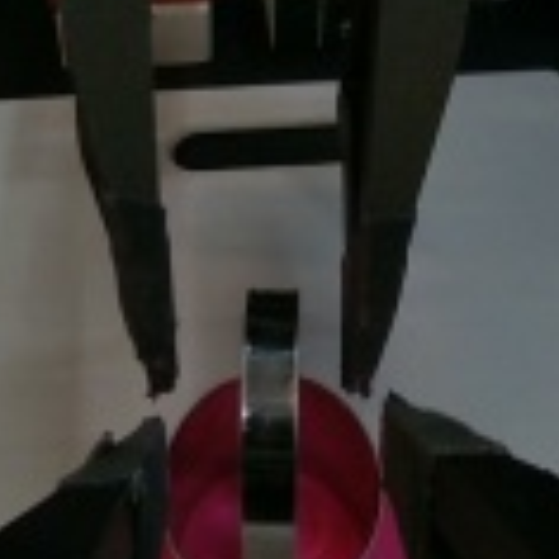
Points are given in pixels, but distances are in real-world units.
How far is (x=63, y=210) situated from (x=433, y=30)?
16.8 cm

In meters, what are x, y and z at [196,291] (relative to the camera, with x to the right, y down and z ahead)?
(-0.030, 0.004, 0.265)

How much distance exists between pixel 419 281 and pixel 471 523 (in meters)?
0.169

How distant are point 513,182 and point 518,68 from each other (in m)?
0.065

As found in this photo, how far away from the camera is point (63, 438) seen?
0.227 m

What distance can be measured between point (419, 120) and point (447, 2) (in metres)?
0.020

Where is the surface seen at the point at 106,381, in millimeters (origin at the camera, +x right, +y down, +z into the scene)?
(-57, 25, 241)

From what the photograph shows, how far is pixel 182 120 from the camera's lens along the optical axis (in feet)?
1.068

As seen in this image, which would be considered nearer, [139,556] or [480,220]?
[139,556]

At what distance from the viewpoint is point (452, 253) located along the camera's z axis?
0.905ft

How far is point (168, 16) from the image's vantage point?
333 mm

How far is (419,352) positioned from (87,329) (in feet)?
0.371

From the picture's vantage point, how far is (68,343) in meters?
0.250

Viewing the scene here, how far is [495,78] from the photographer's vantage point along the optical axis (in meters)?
0.343

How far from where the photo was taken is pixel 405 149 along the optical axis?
0.178m

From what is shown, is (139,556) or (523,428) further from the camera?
(523,428)

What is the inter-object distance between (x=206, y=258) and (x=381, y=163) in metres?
0.111

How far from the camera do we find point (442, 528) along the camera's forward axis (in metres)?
0.115

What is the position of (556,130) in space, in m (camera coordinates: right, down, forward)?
(0.115, -0.046, 0.320)

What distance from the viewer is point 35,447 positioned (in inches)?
8.86
